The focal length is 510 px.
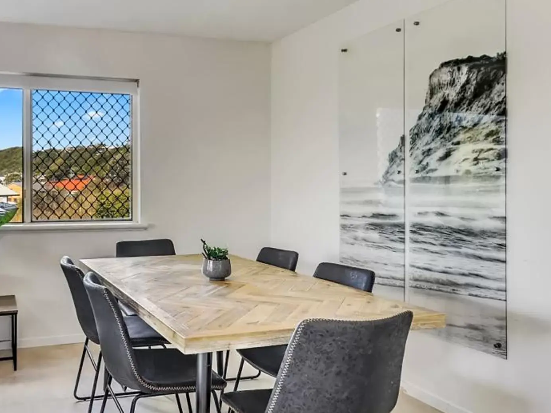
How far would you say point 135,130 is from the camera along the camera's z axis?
3.98 meters

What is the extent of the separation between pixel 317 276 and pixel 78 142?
7.05 ft

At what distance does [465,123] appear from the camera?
291 cm

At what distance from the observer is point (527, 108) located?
267 cm

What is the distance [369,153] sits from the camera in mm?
3483

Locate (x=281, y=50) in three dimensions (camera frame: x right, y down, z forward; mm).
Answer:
(13, -1310, 4364)

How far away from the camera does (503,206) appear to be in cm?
277

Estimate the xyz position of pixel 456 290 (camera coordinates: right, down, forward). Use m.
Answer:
(0.88, 0.42, 3.00)

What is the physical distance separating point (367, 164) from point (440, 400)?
4.58 ft

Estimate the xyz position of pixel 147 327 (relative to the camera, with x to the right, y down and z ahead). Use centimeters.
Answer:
(-70, 64, 270)

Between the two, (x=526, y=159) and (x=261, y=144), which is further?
(x=261, y=144)

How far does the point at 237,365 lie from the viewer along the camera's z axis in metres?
3.68

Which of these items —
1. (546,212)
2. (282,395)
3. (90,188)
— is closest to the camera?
(282,395)

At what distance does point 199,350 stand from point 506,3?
222cm

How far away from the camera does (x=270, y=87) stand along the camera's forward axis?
14.8 feet

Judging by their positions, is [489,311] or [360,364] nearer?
[360,364]

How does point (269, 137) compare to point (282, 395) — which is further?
point (269, 137)

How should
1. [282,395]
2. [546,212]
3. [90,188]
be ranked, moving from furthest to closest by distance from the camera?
[90,188] > [546,212] > [282,395]

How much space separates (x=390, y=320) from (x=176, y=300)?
781mm

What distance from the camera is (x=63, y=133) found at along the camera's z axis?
3706 millimetres

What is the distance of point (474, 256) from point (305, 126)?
5.39 ft

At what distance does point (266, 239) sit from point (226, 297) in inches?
96.9

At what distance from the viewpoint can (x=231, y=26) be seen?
3.91 meters
